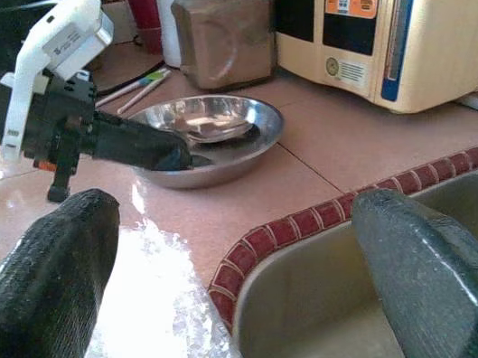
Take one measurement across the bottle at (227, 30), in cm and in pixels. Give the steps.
Real span ~ 12.2 cm
Endpoints: (179, 34), (271, 27)
Span in pixels = sqrt((271 - 179)**2 + (34 - 27)**2) = 92 px
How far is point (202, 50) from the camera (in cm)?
45.0
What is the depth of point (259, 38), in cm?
45.6
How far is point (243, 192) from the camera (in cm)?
29.8
